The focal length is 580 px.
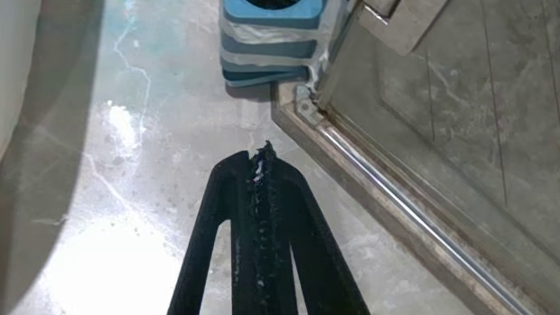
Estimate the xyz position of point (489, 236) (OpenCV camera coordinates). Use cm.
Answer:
(22.0, 8.6, 65.3)

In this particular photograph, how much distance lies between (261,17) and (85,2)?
29.9cm

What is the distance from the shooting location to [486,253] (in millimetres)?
681

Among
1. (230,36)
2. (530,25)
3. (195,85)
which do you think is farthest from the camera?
(195,85)

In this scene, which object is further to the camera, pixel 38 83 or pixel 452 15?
pixel 38 83

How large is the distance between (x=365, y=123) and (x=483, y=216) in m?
0.16

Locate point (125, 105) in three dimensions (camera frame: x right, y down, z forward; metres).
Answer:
(-0.197, -0.066, 0.723)

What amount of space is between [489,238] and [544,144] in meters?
0.18

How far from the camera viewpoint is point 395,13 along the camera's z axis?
1.596ft

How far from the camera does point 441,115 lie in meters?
0.56

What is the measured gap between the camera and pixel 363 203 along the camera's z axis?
0.73 m

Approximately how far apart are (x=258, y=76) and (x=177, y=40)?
133 millimetres

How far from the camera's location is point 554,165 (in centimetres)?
51.1

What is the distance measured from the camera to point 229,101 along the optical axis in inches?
29.47

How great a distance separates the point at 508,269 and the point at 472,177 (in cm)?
14.1

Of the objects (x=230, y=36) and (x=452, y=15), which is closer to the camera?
(x=452, y=15)

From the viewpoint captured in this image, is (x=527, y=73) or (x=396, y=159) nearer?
(x=527, y=73)

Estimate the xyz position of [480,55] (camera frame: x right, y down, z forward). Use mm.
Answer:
(151, -77, 479)

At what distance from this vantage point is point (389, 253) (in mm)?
718

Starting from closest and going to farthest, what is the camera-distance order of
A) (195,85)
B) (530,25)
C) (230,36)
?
(530,25) → (230,36) → (195,85)

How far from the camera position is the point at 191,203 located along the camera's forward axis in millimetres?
691

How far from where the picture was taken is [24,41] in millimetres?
720

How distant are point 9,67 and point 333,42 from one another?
0.38 m
